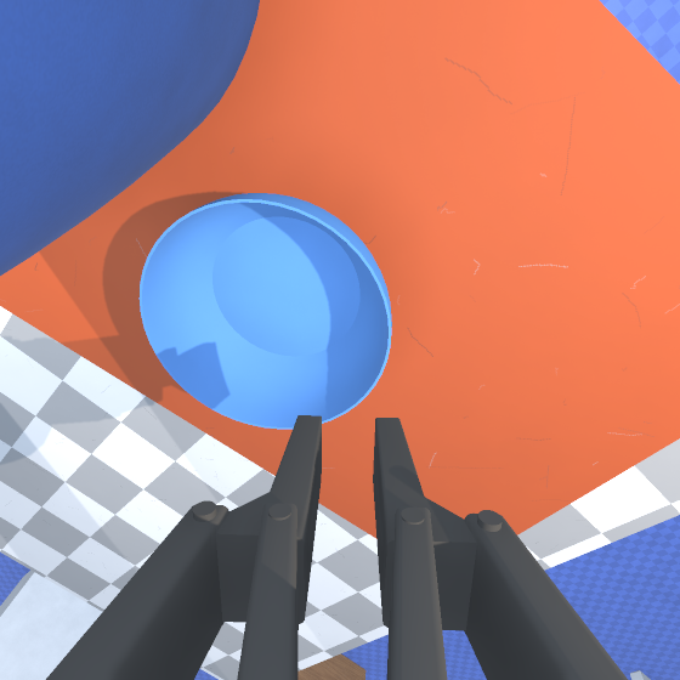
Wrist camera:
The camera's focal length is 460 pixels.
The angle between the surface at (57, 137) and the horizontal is 85 degrees.
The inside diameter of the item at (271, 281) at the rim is 12.1 cm.
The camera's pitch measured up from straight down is 31 degrees.
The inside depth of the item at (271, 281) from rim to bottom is 4.5 cm.
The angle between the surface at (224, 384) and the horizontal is 77 degrees.
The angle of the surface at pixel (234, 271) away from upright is 90 degrees.
